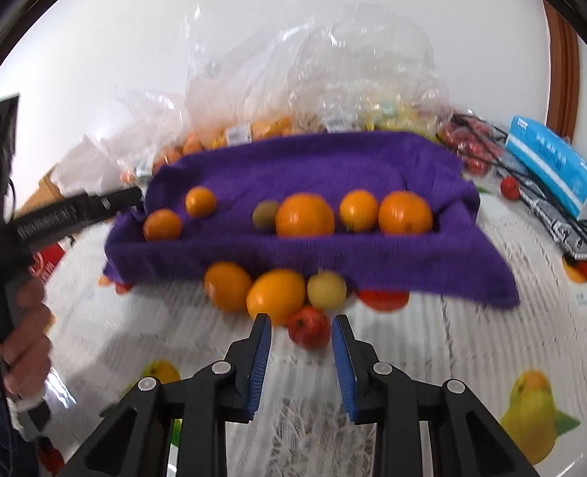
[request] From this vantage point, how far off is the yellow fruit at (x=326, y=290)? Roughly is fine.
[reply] 14 cm
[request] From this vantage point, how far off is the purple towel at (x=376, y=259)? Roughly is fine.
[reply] 14 cm
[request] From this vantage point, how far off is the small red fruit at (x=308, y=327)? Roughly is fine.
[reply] 13 cm
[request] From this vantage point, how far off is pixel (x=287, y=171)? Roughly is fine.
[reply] 30 cm
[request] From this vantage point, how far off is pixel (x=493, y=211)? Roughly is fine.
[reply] 19 cm
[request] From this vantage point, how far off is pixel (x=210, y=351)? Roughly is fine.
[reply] 14 cm
